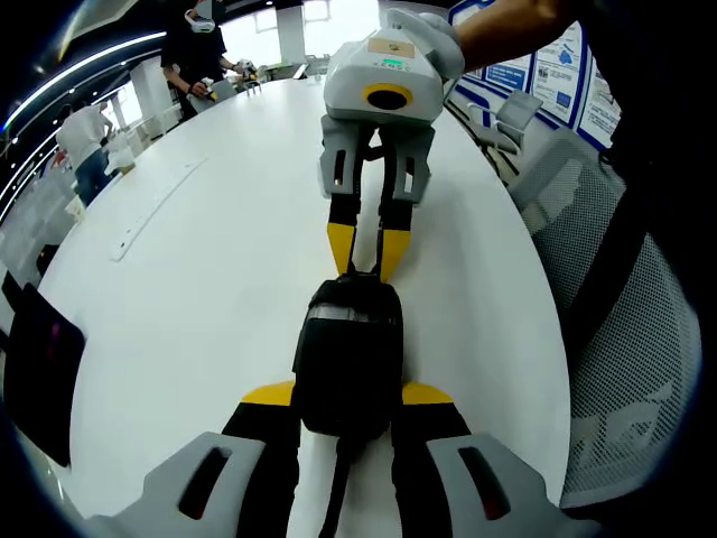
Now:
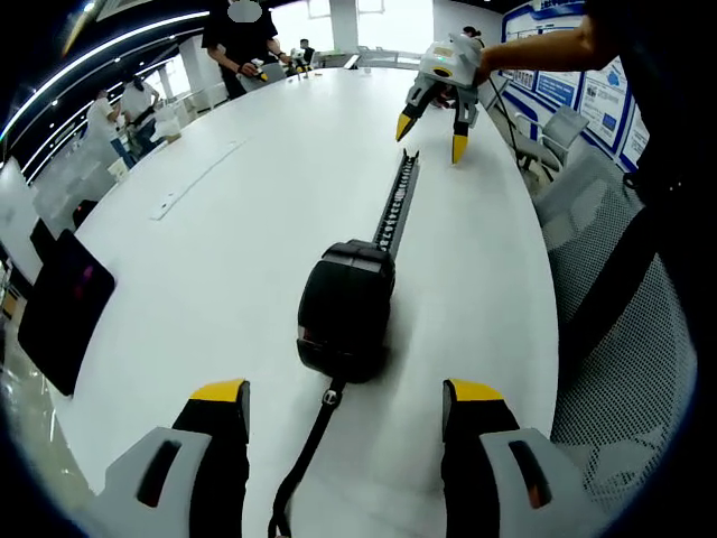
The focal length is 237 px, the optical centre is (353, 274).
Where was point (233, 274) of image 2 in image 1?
[205, 318]
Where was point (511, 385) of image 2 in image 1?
[524, 387]
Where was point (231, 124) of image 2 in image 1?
[184, 148]
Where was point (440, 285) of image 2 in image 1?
[436, 299]
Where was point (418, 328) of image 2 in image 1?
[422, 351]
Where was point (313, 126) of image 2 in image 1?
[269, 140]
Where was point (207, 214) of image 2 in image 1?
[168, 250]
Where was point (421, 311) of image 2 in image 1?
[422, 331]
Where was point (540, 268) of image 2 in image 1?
[529, 261]
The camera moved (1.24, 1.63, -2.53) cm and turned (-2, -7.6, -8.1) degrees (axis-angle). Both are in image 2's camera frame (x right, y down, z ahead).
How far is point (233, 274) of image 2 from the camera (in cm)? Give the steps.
In image 1: (205, 318)
Lens distortion: too large to triangulate
Depth ≈ 23.1 cm
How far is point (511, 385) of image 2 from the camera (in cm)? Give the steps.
In image 1: (524, 387)
Lens distortion: too large to triangulate
Depth ≈ 15.3 cm
